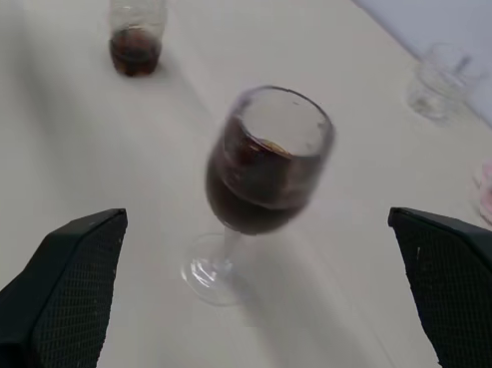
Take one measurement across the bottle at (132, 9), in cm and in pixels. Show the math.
Physical span ≈ 6.3 cm
Opposite edges: (110, 9), (166, 9)
Span in pixels = 166 - 110 = 56 px
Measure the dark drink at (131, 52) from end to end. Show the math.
Physical span ≈ 5.8 cm
Opposite edges: (110, 52), (160, 52)
Span in pixels = 160 - 110 = 50 px
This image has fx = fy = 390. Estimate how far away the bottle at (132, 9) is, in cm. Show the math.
Distance = focal length · physical span / span in pixels = 390 · 6.3 / 56 = 43.9 cm
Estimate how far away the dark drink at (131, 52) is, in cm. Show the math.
Distance = focal length · physical span / span in pixels = 390 · 5.8 / 50 = 45.2 cm
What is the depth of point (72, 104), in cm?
43.0
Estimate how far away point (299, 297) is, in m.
0.34
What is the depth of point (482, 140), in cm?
55.6
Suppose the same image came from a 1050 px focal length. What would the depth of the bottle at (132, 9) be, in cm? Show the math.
Distance = focal length · physical span / span in pixels = 1050 · 6.3 / 56 = 118.1 cm
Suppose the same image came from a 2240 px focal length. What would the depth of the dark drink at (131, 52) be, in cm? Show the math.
Distance = focal length · physical span / span in pixels = 2240 · 5.8 / 50 = 259.8 cm
